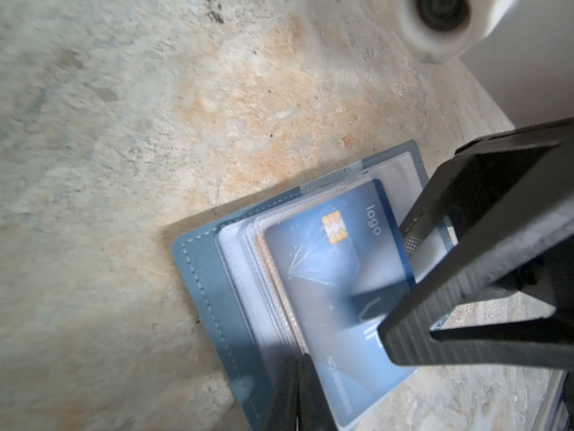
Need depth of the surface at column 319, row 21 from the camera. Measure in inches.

5.8 inches.

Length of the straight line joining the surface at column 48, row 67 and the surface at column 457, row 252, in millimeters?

141 millimeters.

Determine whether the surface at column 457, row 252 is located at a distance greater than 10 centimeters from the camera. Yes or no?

No.

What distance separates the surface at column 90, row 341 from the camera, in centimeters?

7.3 centimeters.

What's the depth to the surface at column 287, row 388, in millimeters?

70 millimeters.

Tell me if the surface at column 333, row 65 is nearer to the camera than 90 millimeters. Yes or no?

No.

